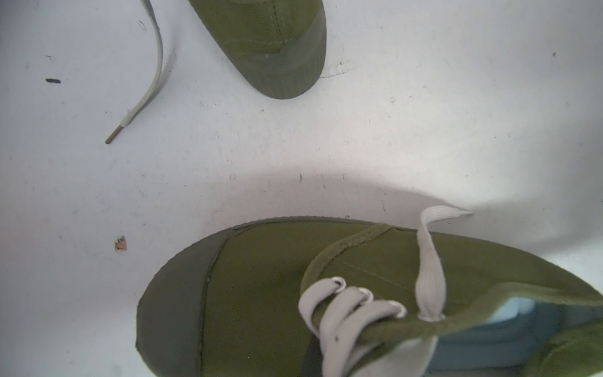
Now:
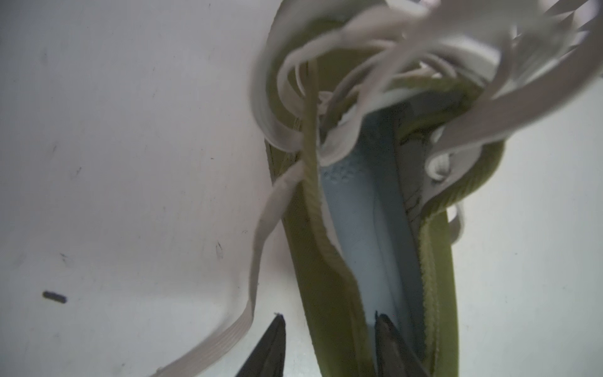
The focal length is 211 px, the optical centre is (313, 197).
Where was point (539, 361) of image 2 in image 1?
[489, 30]
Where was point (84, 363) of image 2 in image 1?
[86, 113]
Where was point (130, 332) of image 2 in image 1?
[106, 91]
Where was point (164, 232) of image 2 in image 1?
[106, 25]
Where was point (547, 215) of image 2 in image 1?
out of view
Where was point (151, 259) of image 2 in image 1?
[103, 44]
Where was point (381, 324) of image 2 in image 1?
out of view
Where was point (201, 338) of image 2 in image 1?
[153, 84]
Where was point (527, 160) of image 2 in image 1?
out of view
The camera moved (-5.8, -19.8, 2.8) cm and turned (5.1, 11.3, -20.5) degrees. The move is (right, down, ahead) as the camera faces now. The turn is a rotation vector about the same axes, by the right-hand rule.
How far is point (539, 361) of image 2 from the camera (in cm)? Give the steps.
Same point in image 1: (489, 30)
Lens distortion: small, but non-square pixels can throw off triangulation
Depth by eye ≈ 18.6 cm
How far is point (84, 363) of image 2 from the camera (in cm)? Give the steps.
Same point in image 1: (86, 113)
Lens distortion: small, but non-square pixels can throw off triangulation
Depth by eye ≈ 11.3 cm
